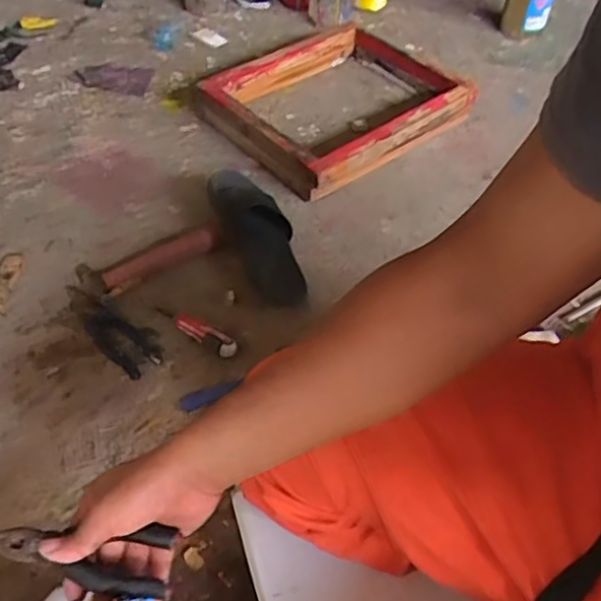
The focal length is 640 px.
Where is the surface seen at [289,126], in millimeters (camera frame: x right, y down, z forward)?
(-20, -328, 1199)

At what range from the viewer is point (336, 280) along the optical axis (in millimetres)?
982

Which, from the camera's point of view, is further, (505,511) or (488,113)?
(488,113)

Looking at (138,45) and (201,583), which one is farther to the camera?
(138,45)

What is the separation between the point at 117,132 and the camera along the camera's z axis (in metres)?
1.172

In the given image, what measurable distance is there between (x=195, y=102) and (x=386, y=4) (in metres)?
0.526

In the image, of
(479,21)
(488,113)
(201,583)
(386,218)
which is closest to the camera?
(201,583)

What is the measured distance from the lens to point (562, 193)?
354 millimetres

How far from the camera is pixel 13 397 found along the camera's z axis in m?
0.836

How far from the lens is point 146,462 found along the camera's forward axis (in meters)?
0.474

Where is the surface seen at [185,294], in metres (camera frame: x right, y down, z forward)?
(-0.170, -0.008, 0.937)

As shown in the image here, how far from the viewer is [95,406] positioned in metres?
0.830

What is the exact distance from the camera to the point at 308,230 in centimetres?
103.6

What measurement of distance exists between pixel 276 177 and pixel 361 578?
2.243ft

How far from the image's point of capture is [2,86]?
1210mm

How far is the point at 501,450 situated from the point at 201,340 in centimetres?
47.8

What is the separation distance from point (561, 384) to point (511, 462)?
7.5 centimetres

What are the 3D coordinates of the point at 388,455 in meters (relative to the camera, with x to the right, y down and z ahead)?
(0.075, 0.132, 0.544)

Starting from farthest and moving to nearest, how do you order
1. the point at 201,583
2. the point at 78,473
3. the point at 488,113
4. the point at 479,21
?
the point at 479,21 > the point at 488,113 > the point at 78,473 > the point at 201,583

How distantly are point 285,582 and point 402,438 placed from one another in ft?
0.733

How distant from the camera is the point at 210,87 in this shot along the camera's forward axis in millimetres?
1127

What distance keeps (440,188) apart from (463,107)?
19.9 centimetres
